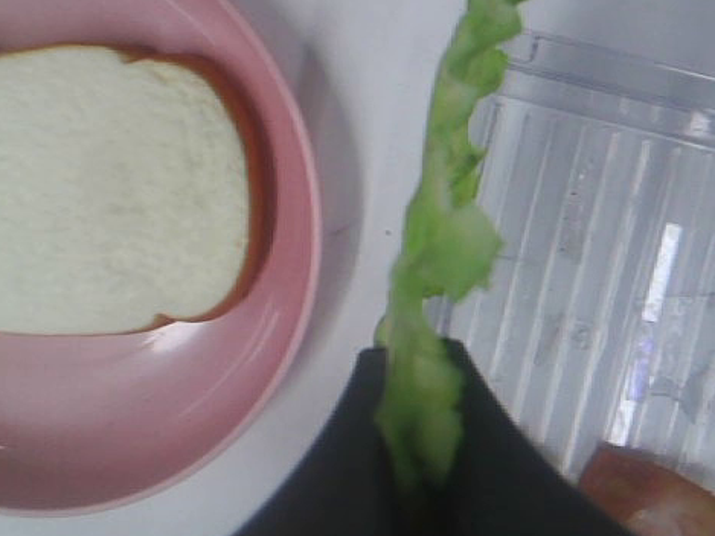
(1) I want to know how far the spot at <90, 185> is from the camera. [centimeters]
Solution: 26.1 cm
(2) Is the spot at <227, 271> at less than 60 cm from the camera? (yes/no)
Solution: yes
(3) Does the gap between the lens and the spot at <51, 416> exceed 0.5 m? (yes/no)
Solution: no
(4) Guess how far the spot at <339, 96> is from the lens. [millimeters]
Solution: 272 mm
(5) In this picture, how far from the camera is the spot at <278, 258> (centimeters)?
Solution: 27.4 cm
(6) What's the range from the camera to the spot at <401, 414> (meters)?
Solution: 0.096 m
